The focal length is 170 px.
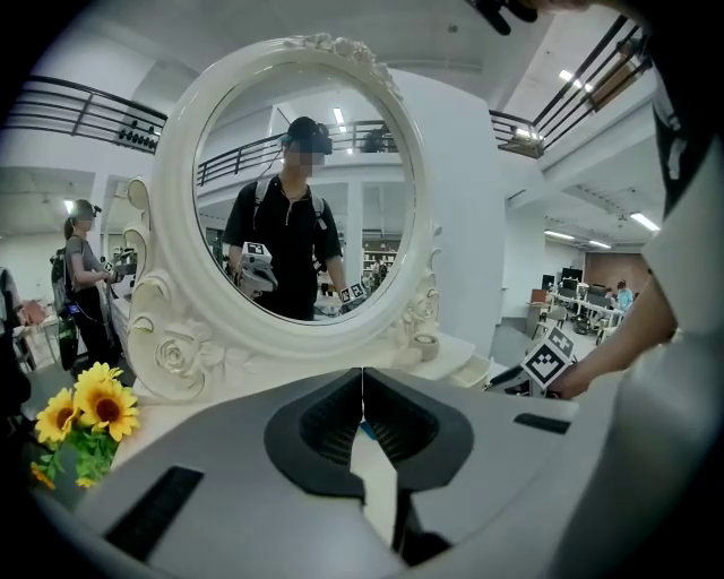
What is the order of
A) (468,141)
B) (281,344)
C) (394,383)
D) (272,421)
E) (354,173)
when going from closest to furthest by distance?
(272,421)
(394,383)
(281,344)
(468,141)
(354,173)

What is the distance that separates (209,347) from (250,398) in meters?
0.201

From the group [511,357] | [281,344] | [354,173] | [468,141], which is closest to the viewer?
[281,344]

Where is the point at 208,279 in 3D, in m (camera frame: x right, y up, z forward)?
(-0.187, 0.009, 0.169)

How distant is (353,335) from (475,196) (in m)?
0.776

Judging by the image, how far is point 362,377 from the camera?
10.0 centimetres

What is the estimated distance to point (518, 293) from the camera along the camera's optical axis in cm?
291.0

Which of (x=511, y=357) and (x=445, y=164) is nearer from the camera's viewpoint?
(x=445, y=164)

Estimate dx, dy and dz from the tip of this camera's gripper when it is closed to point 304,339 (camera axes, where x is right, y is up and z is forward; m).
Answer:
(-0.097, -0.031, 0.147)

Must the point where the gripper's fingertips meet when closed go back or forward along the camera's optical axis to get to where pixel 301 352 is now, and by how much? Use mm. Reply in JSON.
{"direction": "forward", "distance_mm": 144}

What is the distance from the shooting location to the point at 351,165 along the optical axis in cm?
245.4

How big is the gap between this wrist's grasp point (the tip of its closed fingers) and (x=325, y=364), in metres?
0.213

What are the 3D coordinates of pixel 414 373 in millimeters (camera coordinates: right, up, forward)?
(107, -174, 312)

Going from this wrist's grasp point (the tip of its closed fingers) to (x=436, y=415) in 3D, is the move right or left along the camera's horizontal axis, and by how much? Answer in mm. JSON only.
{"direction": "right", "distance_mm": 21}

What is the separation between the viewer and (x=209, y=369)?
18.5cm

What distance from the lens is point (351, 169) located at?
2.463m

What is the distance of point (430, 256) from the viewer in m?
0.418

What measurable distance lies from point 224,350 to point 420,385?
259 mm

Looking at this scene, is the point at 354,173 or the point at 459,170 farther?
the point at 354,173

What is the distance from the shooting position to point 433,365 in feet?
1.111

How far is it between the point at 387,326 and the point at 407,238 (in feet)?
0.733

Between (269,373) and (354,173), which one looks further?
(354,173)

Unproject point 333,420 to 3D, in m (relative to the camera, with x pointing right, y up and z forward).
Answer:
(-0.014, -0.068, 0.073)

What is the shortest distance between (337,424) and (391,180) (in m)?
2.982

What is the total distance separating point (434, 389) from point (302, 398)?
65mm

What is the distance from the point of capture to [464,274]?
26.45 inches

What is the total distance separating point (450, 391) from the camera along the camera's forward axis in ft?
0.235
